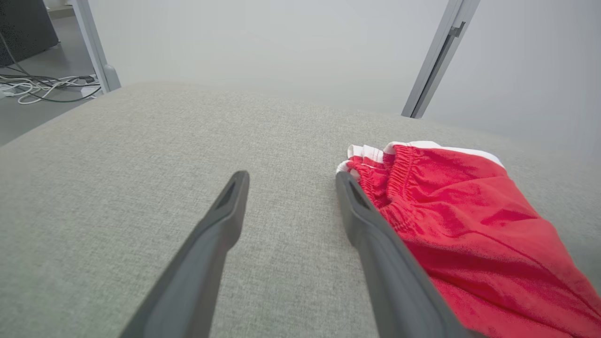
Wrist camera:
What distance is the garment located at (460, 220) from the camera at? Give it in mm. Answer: Roughly 161 mm
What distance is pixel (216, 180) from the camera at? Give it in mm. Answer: Roughly 219 mm
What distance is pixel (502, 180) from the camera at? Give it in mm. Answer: Roughly 205 mm
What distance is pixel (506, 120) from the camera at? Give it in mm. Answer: Roughly 647 mm
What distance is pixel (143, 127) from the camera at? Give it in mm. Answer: Roughly 279 mm
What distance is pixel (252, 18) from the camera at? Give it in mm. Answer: Roughly 594 mm
